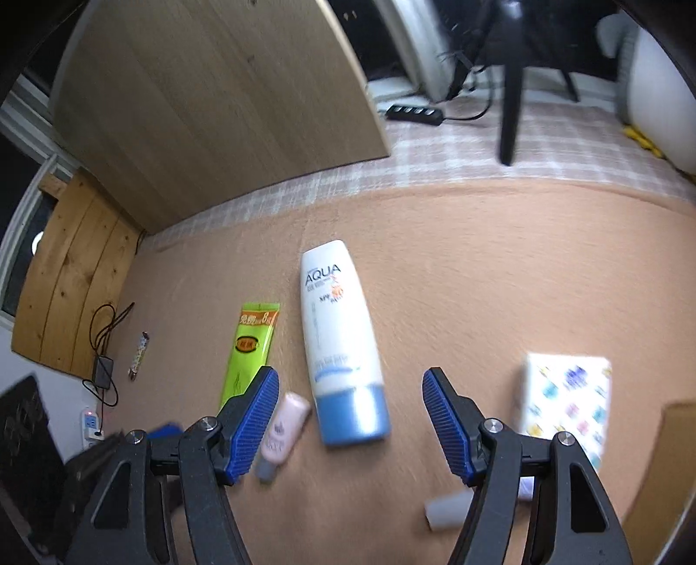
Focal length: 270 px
The direct distance between the spot at [268, 327] and the wooden board at [216, 109] works out to ten inches.
The distance from the patterned tissue pack at [565, 400] to the blue cap at [353, 416] is four inches.
From the lens, the wooden board at [216, 109] is about eight inches away.
The Euclidean distance from the small pink bottle at [282, 430] to the small white cylinder at [447, 513] measures five inches.
Depth comparison of the blue cap at [353, 416] and the small patterned stick at [138, 354]: the farther is the small patterned stick.
The distance from the camera to the spot at [268, 327] is eight inches.
The depth of the small white cylinder at [447, 513] is four inches.
By my estimate, the patterned tissue pack at [565, 400] is four inches from the camera.
